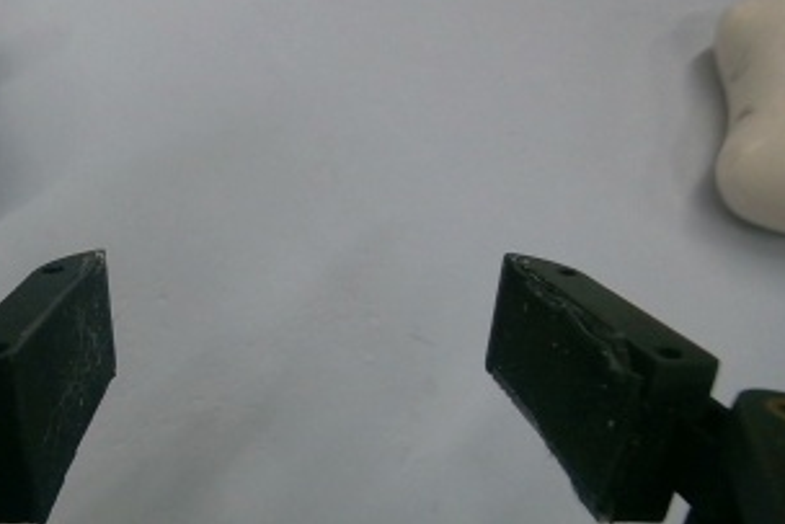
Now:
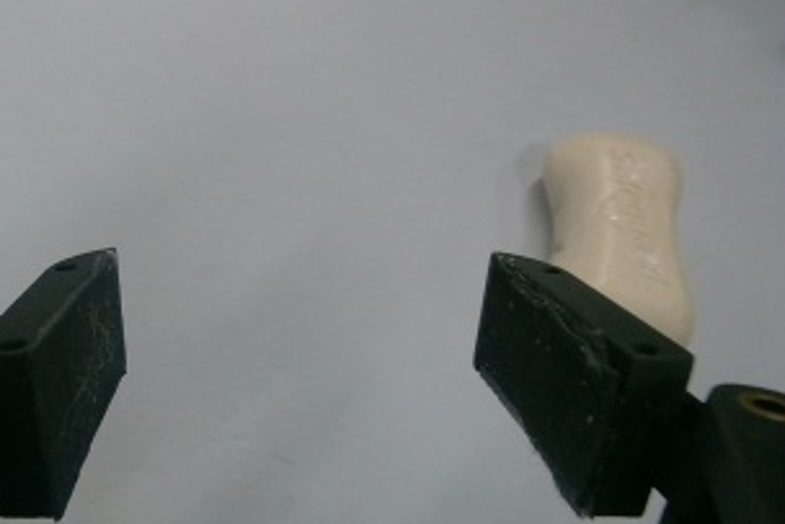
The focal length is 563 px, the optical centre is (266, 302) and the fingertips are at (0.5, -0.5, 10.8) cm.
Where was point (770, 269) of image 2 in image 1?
out of view
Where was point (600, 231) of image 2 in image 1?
out of view
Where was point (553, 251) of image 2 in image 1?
[733, 121]
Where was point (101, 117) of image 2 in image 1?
out of view
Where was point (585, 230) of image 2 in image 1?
out of view
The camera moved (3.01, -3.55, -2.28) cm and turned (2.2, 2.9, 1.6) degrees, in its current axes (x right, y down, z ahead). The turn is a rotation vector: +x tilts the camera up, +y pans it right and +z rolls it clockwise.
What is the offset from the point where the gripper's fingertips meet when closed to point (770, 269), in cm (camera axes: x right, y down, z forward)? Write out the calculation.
Same point in image 1: out of view, so can't triangulate
Estimated depth ≈ 22.7 cm
Right of the camera ≈ 20.6 cm
Down from the camera ≈ -1.3 cm
From the fingertips = (right, down, depth) - fingertips = (20.6, -1.3, 22.7) - (0.5, -0.5, 10.8) = (20.1, -0.8, 11.9) cm
Between the fingers? no
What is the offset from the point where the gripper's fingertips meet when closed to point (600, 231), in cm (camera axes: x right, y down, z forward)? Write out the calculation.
Same point in image 1: out of view, so can't triangulate
Estimated depth ≈ 19.5 cm
Right of the camera = (x - centre x) × depth / focal length = (600 - 266) × 19.5 / 563 = 11.6 cm
Down from the camera = (y - centre y) × depth / focal length = (231 - 302) × 19.5 / 563 = -2.5 cm
From the fingertips = (right, down, depth) - fingertips = (11.6, -2.5, 19.5) - (0.5, -0.5, 10.8) = (11.1, -2.0, 8.7) cm
Between the fingers? no
